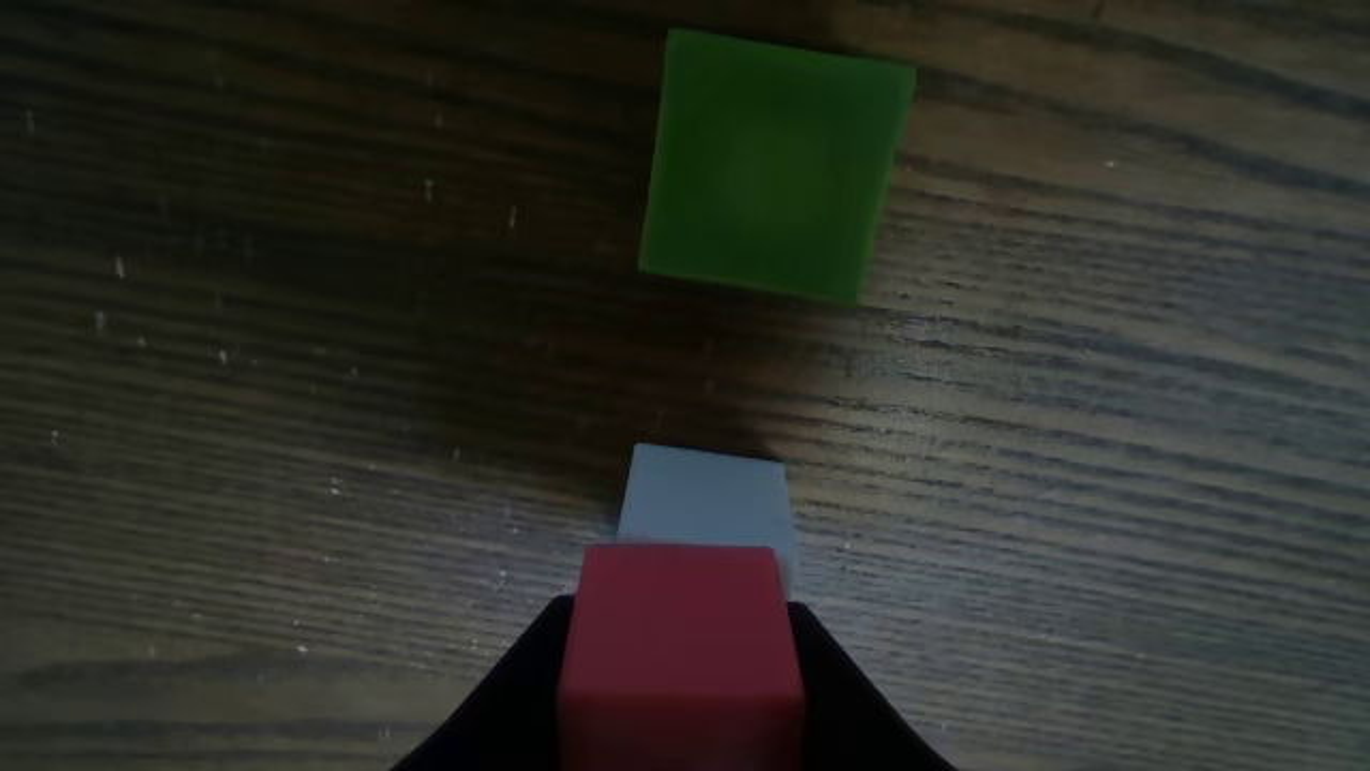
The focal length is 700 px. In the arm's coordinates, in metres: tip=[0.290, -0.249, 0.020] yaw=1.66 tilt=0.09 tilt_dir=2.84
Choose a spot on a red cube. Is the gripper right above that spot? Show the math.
Red cube: at (683, 639)
Going straight down, the gripper lands at: (676, 516)
Gap right in the image ≈ 0.002 m
Gap up in the image ≈ 0.014 m (measured in the arm's xy plane; from this camera angle, the point appears below the landing spot)
Image right, in the arm's axes = (cos(yaw), sin(yaw)) = (cos(1.66), sin(1.66)) = (-0.089, 0.996)
Image up, in the arm's axes = (-sin(yaw), cos(yaw)) = (-0.996, -0.089)
Move = gap right × image right + gap up × image up = 0.002 × (-0.089, 0.996) + 0.014 × (-0.996, -0.089) = (-0.014, 0.001) m
New position = tip + move = (0.290, -0.249) + (-0.014, 0.001) = (0.276, -0.248) m
Length of the move = √((-0.014)² + 0.001²) = 0.014 m
Lined up (within 0.02 m)? 0.014 < 0.02, so yes
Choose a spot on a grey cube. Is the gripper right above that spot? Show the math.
Grey cube: at (711, 515)
Going straight down, the gripper lands at: (676, 516)
Gap right in the image ≈ 0.006 m
Gap up in the image ≈ 0.012 m
Image right, in the arm's axes = (cos(yaw), sin(yaw)) = (cos(1.66), sin(1.66)) = (-0.089, 0.996)
Image up, in the arm's axes = (-sin(yaw), cos(yaw)) = (-0.996, -0.089)
Move = gap right × image right + gap up × image up = 0.006 × (-0.089, 0.996) + 0.012 × (-0.996, -0.089) = (-0.012, 0.005) m
New position = tip + move = (0.290, -0.249) + (-0.012, 0.005) = (0.278, -0.244) m
Length of the move = √((-0.012)² + 0.005²) = 0.013 m
Lined up (within 0.02 m)? 0.013 < 0.02, so yes
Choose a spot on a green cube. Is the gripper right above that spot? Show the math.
Green cube: at (775, 159)
Going straight down, the gripper lands at: (676, 516)
Gap right in the image ≈ 0.012 m
Gap up in the image ≈ 0.064 m
Image right, in the arm's axes = (cos(yaw), sin(yaw)) = (cos(1.66), sin(1.66)) = (-0.089, 0.996)
Image up, in the arm's axes = (-sin(yaw), cos(yaw)) = (-0.996, -0.089)
Move = gap right × image right + gap up × image up = 0.012 × (-0.089, 0.996) + 0.064 × (-0.996, -0.089) = (-0.065, 0.006) m
New position = tip + move = (0.290, -0.249) + (-0.065, 0.006) = (0.225, -0.243) m
Length of the move = √((-0.065)² + 0.006²) = 0.065 m
Lined up (within 0.02 m)? 0.065 ≥ 0.02, so no
